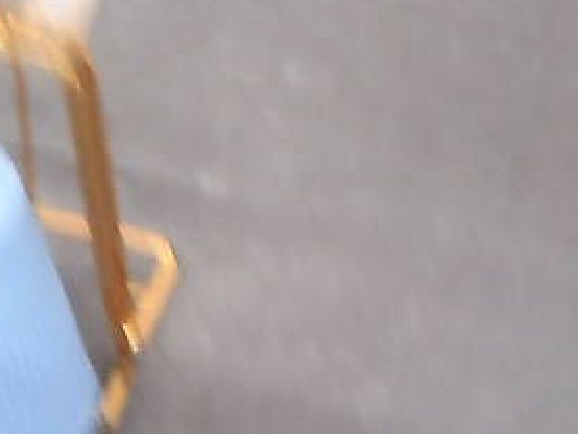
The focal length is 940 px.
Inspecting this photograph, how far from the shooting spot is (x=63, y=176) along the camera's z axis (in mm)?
448

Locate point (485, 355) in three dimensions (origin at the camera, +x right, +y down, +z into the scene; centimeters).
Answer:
(8.2, 5.8, 39.6)

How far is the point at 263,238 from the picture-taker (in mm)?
429

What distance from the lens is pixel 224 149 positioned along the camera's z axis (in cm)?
46.4

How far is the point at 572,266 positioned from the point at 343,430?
136mm

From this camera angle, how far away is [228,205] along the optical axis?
1.448 ft

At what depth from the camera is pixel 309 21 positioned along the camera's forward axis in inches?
20.84

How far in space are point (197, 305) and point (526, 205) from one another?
16.3cm

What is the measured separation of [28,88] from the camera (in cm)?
48.6

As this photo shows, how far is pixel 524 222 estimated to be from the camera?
1.461ft

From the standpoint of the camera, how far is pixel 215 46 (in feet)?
1.681

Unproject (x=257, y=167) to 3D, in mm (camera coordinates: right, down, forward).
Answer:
(-15, -23, 458)

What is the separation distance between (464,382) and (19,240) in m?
0.209

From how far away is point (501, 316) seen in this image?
0.410 metres

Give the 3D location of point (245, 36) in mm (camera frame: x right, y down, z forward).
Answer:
(-24, -96, 519)

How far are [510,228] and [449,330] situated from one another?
0.218 ft

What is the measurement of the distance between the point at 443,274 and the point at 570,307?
5.5 centimetres

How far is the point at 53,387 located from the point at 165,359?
10.3cm

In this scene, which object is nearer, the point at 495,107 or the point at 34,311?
the point at 34,311
